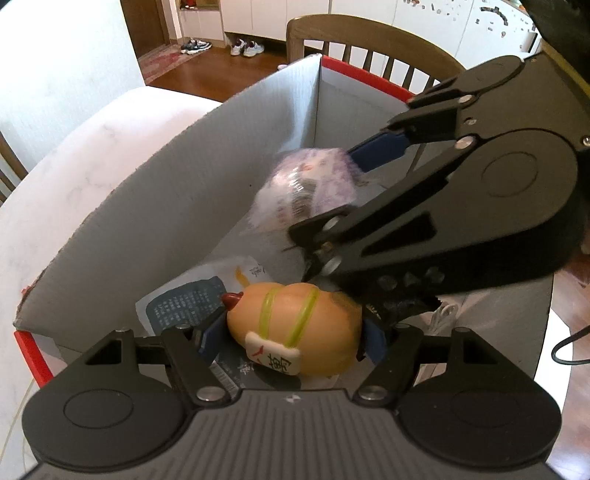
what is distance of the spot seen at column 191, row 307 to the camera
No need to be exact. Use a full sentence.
Looking through the camera, the spot seen at column 191, row 307 is about 15 cm away.
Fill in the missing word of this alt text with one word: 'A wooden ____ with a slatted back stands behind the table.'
Chair
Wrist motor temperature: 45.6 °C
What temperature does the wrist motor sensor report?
The wrist motor sensor reports 45.6 °C.
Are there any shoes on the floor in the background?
Yes, there are
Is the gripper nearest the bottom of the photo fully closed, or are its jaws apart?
Jaws apart, around an object
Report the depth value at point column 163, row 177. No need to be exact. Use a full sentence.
The z-distance from the camera to point column 163, row 177 is 14 cm.
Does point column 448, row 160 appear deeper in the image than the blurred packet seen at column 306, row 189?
no
